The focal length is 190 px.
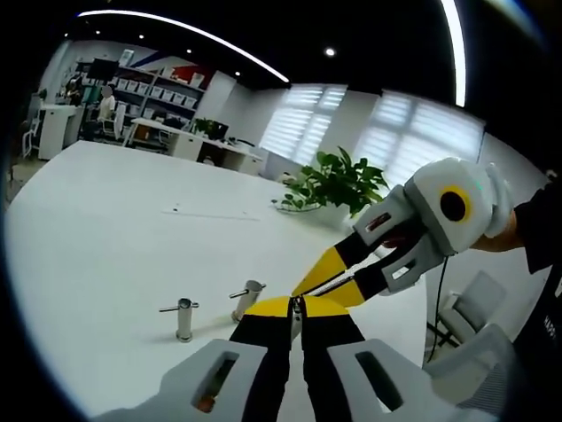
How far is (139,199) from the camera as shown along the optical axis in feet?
1.157

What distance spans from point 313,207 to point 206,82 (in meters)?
5.331

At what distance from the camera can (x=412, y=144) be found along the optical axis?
2031 millimetres

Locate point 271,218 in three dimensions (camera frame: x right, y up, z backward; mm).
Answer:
(-31, -25, -635)

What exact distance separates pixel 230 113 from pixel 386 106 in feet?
14.328

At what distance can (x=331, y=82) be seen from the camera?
320.6cm

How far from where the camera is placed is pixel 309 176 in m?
0.788

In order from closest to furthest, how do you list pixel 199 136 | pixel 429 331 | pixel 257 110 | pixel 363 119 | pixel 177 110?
pixel 429 331 → pixel 363 119 → pixel 199 136 → pixel 177 110 → pixel 257 110

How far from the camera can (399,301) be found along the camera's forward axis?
1.341ft

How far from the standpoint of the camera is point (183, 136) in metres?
2.365

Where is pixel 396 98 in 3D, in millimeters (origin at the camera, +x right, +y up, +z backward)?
(1822, 1825, -2193)

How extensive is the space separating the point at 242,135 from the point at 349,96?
10.973 ft

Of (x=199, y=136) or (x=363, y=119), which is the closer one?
(x=363, y=119)

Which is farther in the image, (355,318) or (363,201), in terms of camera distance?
(363,201)

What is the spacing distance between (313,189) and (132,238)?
0.722 meters

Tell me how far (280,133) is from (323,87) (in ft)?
4.824

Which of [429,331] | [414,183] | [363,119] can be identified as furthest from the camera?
[363,119]

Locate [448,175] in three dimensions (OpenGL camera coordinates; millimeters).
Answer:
(107, 23, -83)

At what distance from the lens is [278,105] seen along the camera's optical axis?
4.290 meters

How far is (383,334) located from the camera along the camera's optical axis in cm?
26.5

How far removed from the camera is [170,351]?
12.7cm

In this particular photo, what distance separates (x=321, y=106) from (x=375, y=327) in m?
3.921

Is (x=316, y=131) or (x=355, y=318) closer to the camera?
(x=355, y=318)
